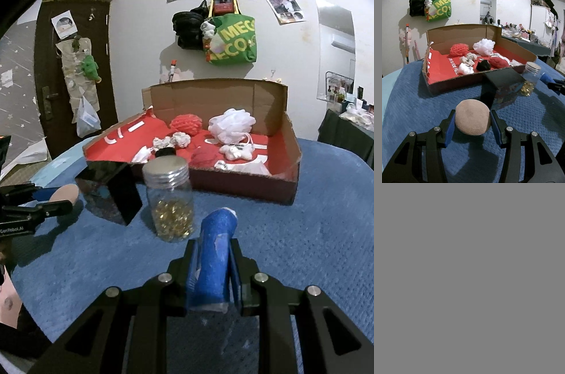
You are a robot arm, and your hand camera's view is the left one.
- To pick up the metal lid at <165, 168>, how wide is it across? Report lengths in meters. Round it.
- 0.04 m
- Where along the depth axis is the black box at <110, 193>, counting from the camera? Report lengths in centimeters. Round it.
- 16 cm
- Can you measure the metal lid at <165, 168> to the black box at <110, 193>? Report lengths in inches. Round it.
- 3 in
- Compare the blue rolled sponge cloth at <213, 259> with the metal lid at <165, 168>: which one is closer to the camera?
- the blue rolled sponge cloth
